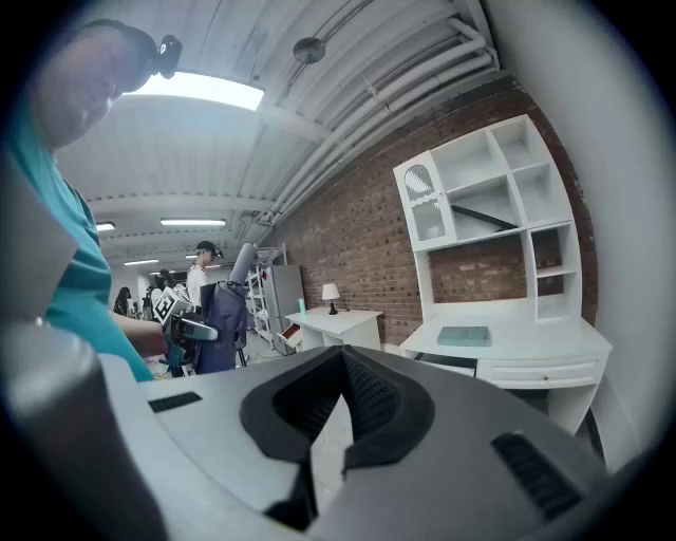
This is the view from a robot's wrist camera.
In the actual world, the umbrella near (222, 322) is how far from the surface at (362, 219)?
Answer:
1.66 m
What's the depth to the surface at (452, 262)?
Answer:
1.08 m
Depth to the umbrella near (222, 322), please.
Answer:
0.25 m
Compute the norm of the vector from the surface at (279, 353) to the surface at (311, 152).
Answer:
3.22 m
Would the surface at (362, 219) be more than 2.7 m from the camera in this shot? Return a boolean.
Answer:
False
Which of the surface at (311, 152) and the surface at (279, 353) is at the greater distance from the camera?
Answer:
The surface at (279, 353)
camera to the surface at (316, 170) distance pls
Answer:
1.77 m
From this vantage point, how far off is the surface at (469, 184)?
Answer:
0.70 m
